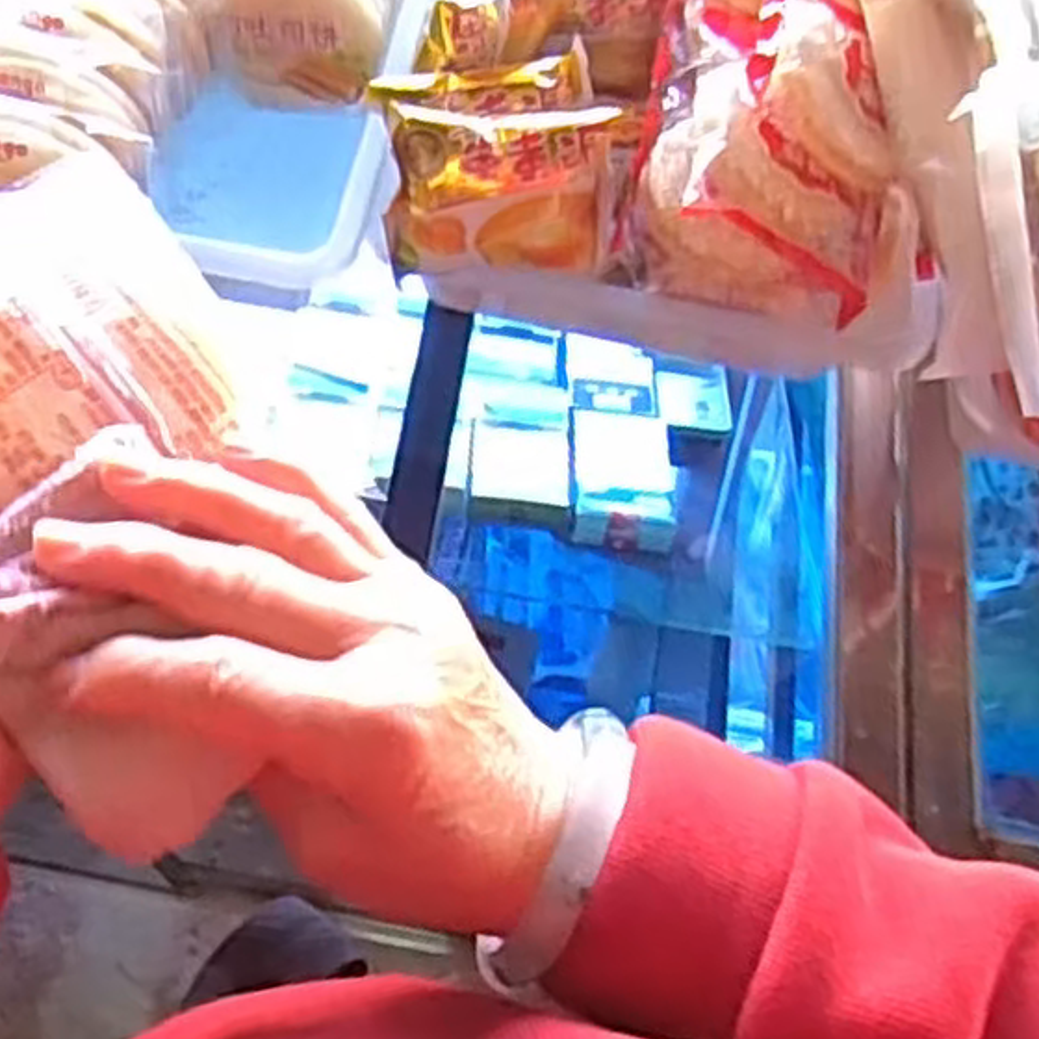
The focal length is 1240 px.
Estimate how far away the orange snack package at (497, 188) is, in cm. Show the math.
Edges: (388, 130), (642, 136)
Real size ≈ 10.3 cm
Size in pixels = √((642 − 388)² + (136 − 130)²) = 254 px
Depth = focal length × real size ÷ size in pixels = 1240 × 10.3 ÷ 254 = 50.3 cm
